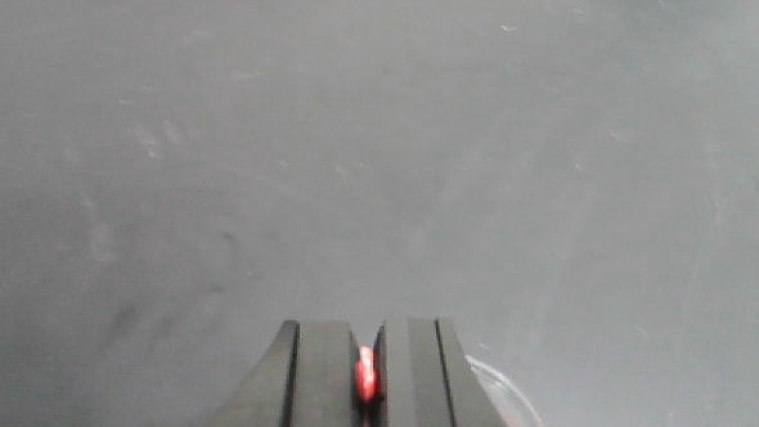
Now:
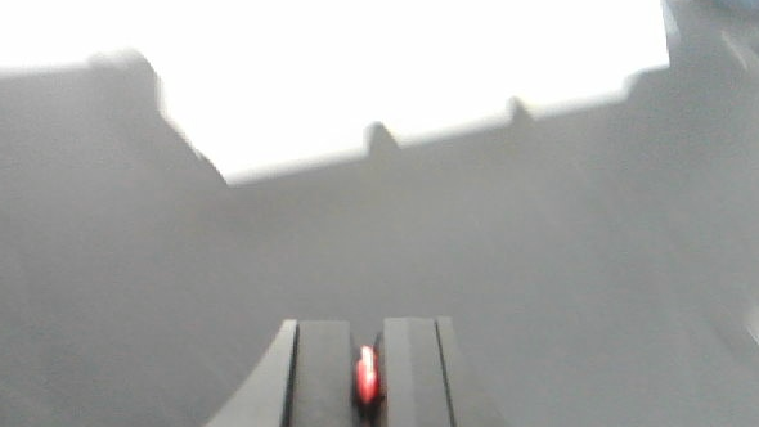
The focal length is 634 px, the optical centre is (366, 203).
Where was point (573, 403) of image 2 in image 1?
[590, 224]
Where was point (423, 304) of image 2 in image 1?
[418, 86]
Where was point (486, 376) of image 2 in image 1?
[492, 183]
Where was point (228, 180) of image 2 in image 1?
out of view
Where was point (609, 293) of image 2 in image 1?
[637, 103]
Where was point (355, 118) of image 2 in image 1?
out of view
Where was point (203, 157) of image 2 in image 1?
out of view
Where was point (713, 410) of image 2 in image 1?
[742, 248]
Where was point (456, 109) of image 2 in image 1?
out of view
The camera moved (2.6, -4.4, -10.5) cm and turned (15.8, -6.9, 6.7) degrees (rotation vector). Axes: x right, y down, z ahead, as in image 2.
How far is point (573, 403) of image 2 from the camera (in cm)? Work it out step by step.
Match in image 1: (590, 224)
Lens distortion: small
With the camera's turn undone = (590, 224) rotated by (-15.8, 6.9, -6.7) degrees = (705, 377)
Disparity in x = 705 - 573 = 132 px
Pixels from centre = 705 - 366 = 339 px
Depth = (focal length × move right - pixels from centre × move ahead) / disparity = (634 × 2.6 - 339 × (-10.5)) / 132 = (1648.4 - (-3559.5)) / 132 = 5207.9 / 132 = 39.5 cm
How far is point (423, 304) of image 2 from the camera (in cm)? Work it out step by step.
Match in image 1: (418, 86)
Lens distortion: small
With the camera's turn undone = (418, 86) rotated by (-15.8, 6.9, -6.7) degrees = (491, 252)
Disparity in x = 491 - 423 = 68 px
Pixels from centre = 491 - 366 = 125 px
Depth = (focal length × move right - pixels from centre × move ahead) / disparity = (634 × 2.6 - 125 × (-10.5)) / 68 = (1648.4 - (-1312.5)) / 68 = 2960.9 / 68 = 43.5 cm
